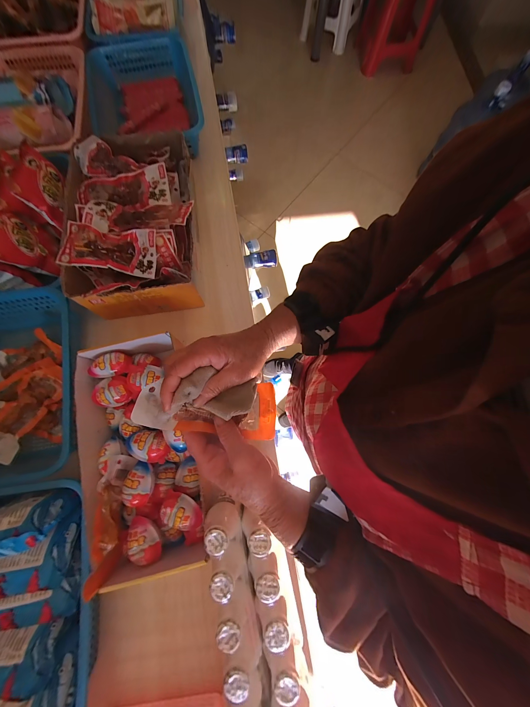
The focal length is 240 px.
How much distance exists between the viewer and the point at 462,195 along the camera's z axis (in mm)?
183

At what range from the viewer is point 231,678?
278mm

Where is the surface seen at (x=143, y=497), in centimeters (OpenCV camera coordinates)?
(-19.3, 22.9, 38.4)

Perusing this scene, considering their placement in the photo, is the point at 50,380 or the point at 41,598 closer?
the point at 41,598

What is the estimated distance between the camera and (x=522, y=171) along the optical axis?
159 mm

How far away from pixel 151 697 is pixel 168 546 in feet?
0.737

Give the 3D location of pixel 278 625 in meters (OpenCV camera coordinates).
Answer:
(0.016, 0.327, 0.290)

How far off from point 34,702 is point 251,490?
1.331 feet

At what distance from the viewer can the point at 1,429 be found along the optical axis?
43.2 centimetres

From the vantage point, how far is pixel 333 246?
0.344 meters

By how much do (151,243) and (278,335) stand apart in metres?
0.303

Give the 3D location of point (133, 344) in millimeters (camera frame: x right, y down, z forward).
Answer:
(-237, -16, 434)

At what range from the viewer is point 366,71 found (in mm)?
1597

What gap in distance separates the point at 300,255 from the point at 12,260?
1532 mm

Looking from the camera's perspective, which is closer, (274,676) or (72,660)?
(274,676)

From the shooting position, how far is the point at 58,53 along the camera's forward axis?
605 millimetres

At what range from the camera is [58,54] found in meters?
0.607

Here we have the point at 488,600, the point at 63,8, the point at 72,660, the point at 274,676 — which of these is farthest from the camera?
the point at 63,8

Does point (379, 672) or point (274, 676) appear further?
point (274, 676)

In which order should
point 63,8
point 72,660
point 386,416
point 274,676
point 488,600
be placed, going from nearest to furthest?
1. point 488,600
2. point 386,416
3. point 274,676
4. point 72,660
5. point 63,8

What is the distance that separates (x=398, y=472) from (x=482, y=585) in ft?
0.223

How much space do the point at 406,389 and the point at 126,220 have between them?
0.551 m

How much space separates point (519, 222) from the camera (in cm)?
15.8
